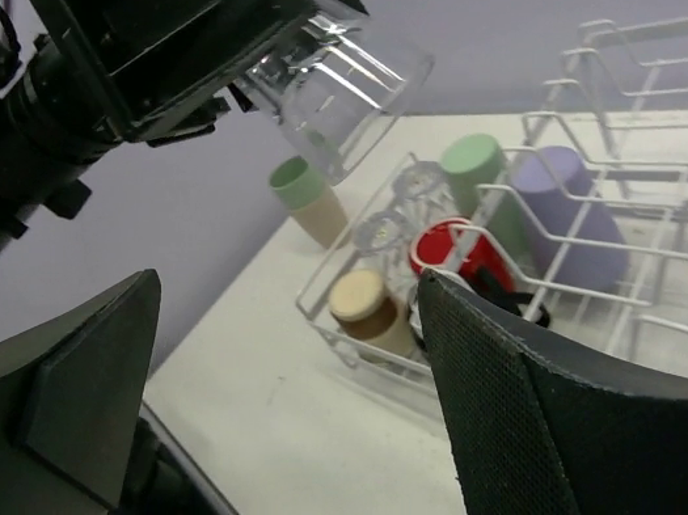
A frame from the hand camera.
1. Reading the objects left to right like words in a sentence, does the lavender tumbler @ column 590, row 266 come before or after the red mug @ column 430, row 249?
after
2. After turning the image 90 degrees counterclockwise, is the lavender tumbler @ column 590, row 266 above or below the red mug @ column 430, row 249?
above
